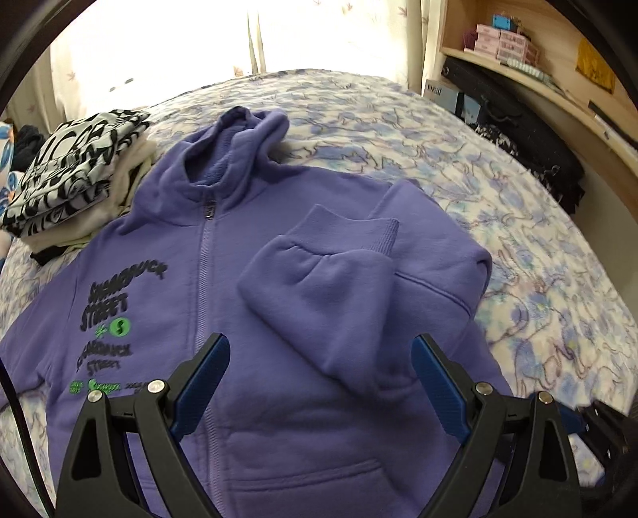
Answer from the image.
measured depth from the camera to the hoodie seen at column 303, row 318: 7.0 in
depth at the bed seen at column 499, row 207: 12.4 in
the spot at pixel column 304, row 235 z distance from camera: 8.6 in
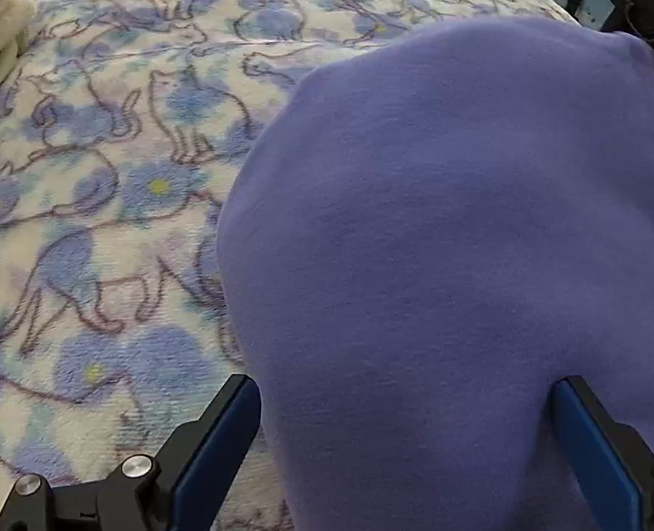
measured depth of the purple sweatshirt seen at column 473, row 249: 4.8 in
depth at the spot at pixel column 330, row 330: 4.8 in
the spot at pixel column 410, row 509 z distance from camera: 3.9 in
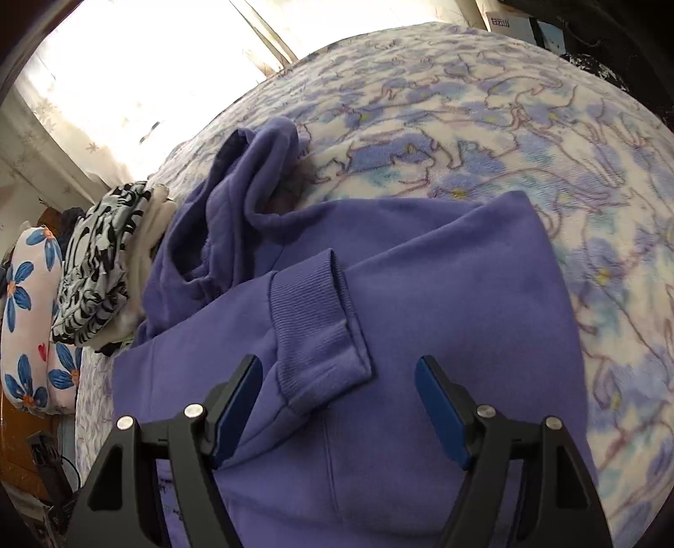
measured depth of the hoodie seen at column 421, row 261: 6.0 in
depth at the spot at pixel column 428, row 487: 3.8 in
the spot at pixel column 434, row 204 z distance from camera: 6.6 in
